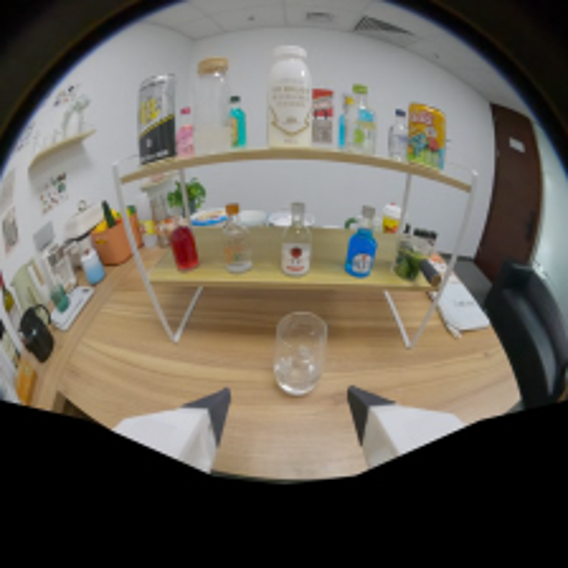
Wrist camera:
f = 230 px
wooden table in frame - yes
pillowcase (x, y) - not in frame
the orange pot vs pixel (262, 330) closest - pixel (262, 330)
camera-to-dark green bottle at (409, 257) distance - 0.280 meters
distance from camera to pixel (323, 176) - 1.843 meters
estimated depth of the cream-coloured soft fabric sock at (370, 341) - not found
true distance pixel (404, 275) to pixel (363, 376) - 0.186 meters
